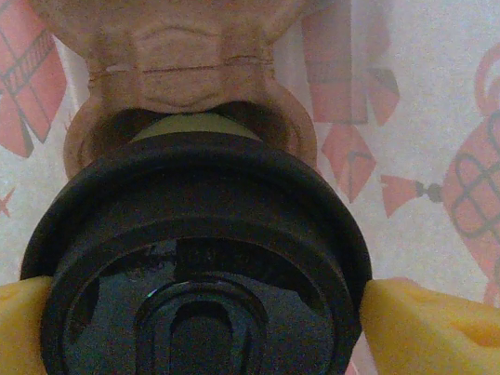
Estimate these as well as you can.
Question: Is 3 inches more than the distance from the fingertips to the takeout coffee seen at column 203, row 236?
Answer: yes

